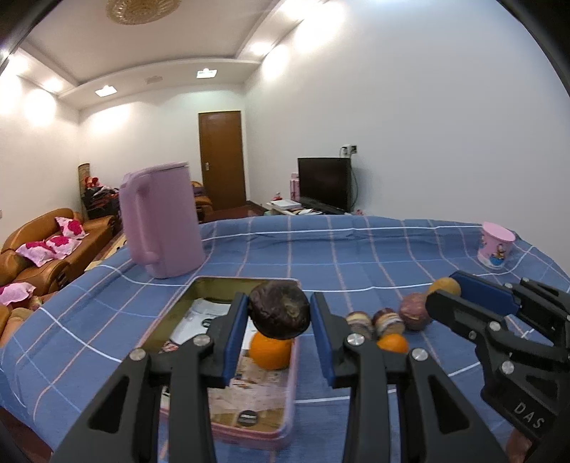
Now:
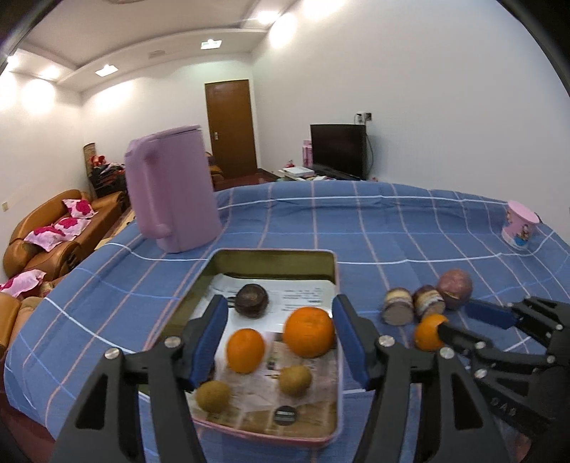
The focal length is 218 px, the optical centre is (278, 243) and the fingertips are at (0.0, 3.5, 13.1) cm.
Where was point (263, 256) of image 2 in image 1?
[239, 284]
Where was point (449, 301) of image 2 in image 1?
[409, 322]
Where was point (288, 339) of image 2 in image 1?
[255, 355]
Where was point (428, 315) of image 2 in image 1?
[387, 334]
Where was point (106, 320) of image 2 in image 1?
[96, 332]
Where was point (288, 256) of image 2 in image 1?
[260, 284]
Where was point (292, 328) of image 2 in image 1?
[259, 345]
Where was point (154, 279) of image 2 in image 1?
[140, 300]
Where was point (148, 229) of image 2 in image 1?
[138, 256]
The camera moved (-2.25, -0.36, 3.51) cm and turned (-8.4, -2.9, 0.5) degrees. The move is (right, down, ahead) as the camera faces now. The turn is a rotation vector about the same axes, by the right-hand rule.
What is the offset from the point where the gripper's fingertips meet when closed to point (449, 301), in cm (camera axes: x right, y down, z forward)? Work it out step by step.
Match in image 1: (409, 322)
Lens distortion: too large to triangulate
Estimated depth ≈ 18.2 cm
Right of the camera ≈ 19.0 cm
Down from the camera ≈ 6.5 cm
Offset = (right, down, depth) - fingertips = (19.0, 6.5, 18.2) - (0.0, 3.5, 13.1) = (19.0, 3.0, 5.1) cm
Between the fingers? no
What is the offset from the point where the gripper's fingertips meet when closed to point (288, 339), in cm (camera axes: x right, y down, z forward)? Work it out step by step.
Match in image 1: (255, 355)
Lens distortion: too large to triangulate
Estimated depth ≈ 17.1 cm
Right of the camera ≈ 0.8 cm
Down from the camera ≈ 8.1 cm
Offset = (right, down, depth) - fingertips = (0.8, 8.1, 17.1) - (0.0, 3.5, 13.1) = (0.8, 4.6, 4.0) cm
Between the fingers? no
